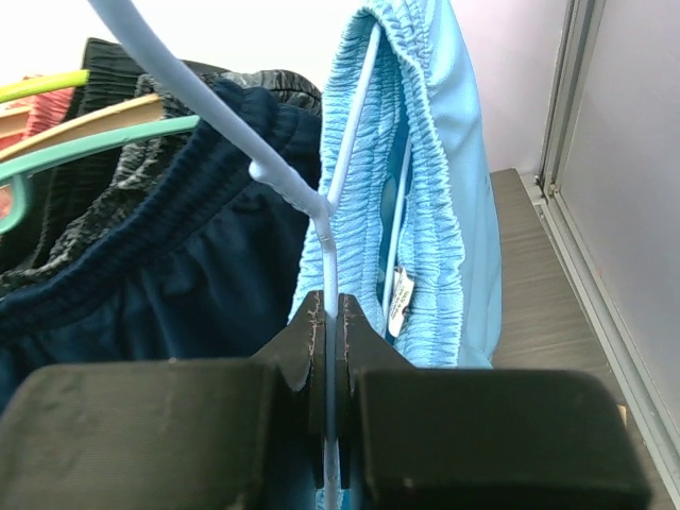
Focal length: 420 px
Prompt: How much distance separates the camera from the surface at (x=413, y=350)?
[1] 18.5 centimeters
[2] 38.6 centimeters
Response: [1]

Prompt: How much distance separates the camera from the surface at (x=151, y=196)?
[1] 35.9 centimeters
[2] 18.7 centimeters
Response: [2]

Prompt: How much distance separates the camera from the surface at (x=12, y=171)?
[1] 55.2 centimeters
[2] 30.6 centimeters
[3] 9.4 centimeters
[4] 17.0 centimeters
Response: [4]

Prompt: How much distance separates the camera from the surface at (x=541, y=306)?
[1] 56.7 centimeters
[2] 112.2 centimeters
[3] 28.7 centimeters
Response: [1]

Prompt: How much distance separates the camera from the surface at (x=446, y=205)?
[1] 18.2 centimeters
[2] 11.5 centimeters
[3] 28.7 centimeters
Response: [1]

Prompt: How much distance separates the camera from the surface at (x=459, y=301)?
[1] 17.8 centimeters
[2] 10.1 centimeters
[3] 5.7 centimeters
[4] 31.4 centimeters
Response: [1]

